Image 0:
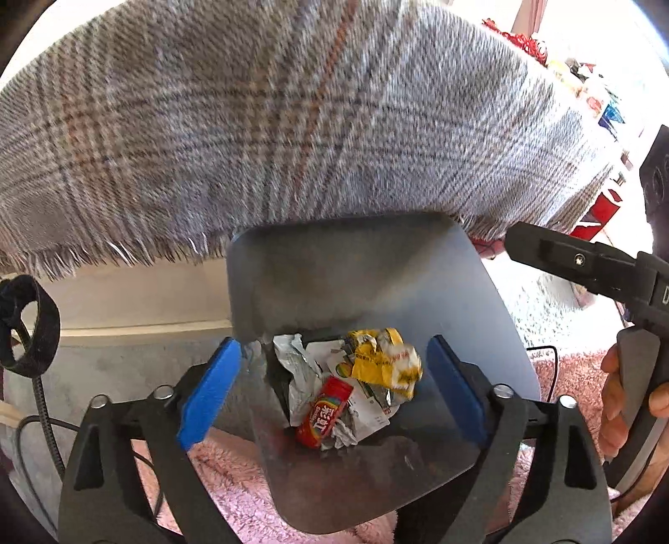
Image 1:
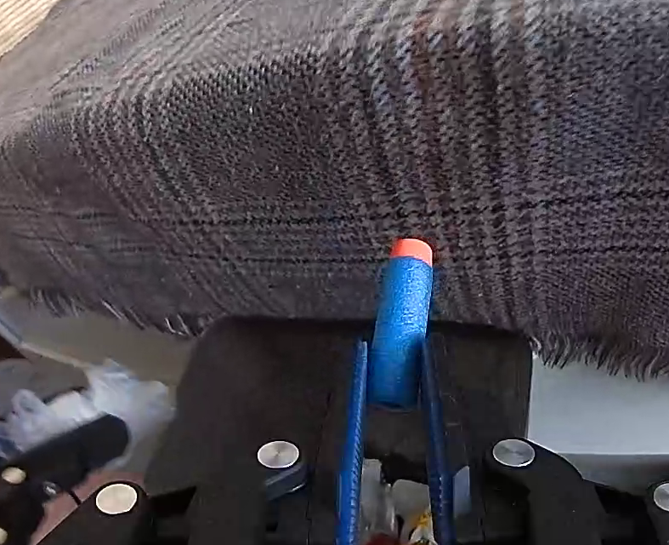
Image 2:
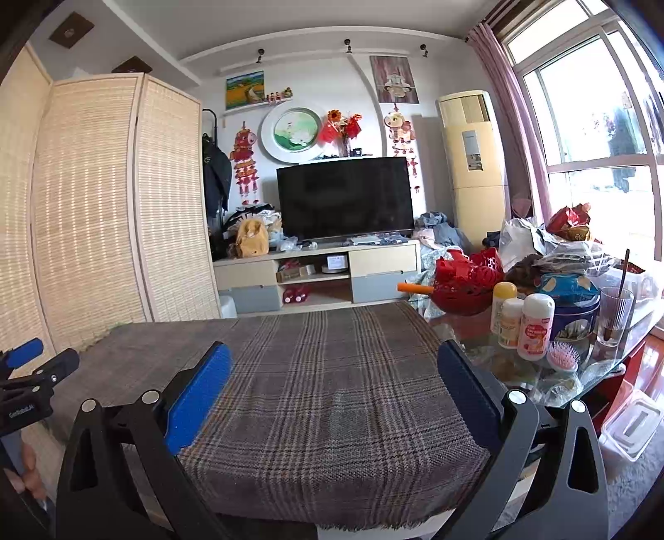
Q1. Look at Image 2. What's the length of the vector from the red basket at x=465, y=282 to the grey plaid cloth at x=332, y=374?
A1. about 0.341 m

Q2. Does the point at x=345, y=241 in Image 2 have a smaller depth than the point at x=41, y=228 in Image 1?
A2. no

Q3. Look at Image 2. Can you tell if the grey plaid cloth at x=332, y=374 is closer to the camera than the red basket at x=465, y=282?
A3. yes

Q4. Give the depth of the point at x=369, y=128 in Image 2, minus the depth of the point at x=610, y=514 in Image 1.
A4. 1.929 m

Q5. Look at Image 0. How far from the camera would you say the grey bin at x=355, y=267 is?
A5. about 0.160 m

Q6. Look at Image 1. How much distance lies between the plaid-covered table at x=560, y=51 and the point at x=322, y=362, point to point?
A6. about 0.195 m

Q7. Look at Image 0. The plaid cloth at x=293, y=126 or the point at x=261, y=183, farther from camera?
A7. the point at x=261, y=183

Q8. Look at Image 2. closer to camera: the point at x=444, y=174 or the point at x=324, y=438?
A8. the point at x=324, y=438

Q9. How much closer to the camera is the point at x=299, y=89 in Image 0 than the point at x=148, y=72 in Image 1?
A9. 0.098 m

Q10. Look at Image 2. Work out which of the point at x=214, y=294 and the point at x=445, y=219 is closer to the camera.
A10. the point at x=214, y=294

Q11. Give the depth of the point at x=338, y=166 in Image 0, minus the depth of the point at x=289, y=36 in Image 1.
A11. -0.024 m

